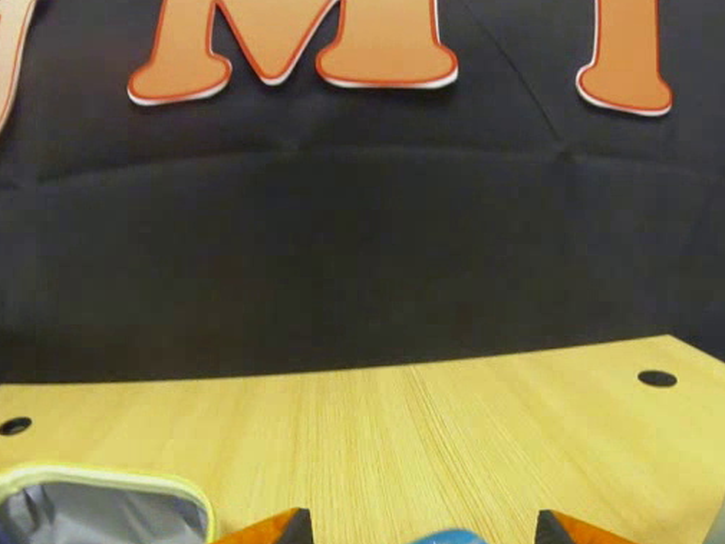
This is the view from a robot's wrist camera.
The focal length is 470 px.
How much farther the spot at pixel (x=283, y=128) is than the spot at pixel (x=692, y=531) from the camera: thirty centimetres.
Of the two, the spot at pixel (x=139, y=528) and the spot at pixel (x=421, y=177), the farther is the spot at pixel (x=421, y=177).
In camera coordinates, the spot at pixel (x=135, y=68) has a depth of forty-nine centimetres.
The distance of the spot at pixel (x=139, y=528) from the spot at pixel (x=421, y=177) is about fifty-three centimetres.
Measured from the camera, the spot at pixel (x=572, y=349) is sixty-five centimetres away.
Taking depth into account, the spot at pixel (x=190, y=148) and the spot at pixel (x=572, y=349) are sixty-four centimetres apart.
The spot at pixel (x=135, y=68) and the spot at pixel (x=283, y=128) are twenty-three centimetres apart.
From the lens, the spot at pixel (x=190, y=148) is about fifty-two centimetres away.
